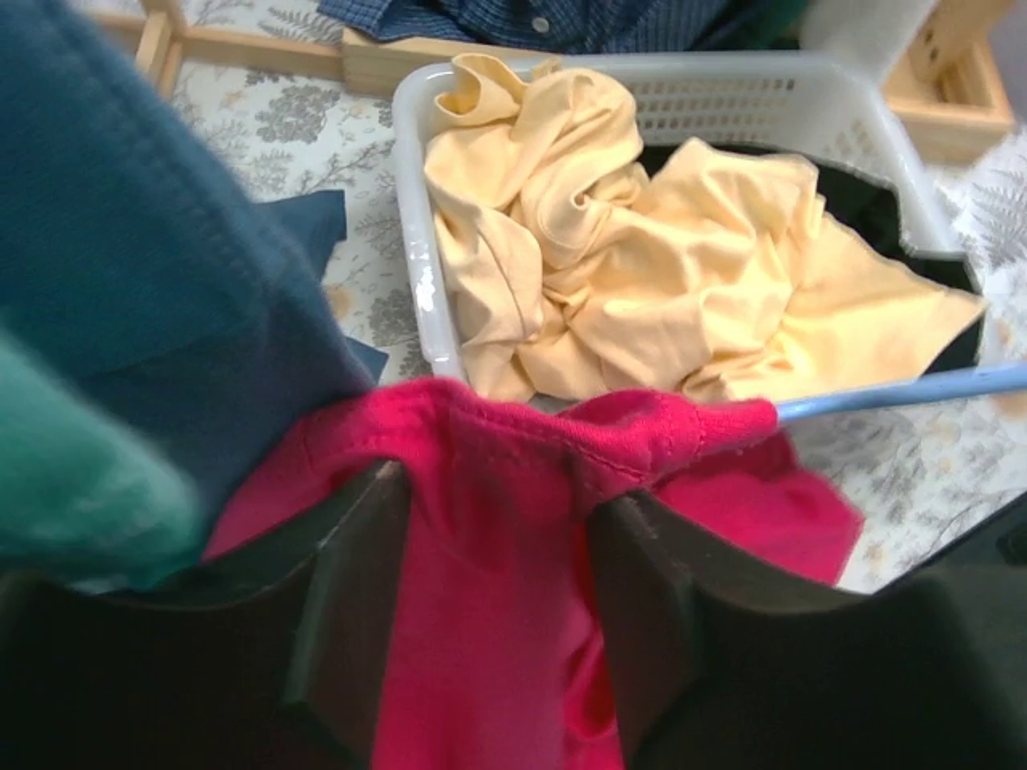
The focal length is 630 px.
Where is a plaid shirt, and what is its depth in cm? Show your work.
Pixel: (543, 24)
Edges: (352, 27), (710, 27)
Apparent size = 710 - 352 = 358 px
Actual size ~ 26.1 cm
Distance from the camera = focal length * actual size / apparent size = 630 * 26.1 / 358 = 45.9 cm
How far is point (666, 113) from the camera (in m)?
0.46
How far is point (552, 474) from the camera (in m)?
0.12
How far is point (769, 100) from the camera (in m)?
0.47
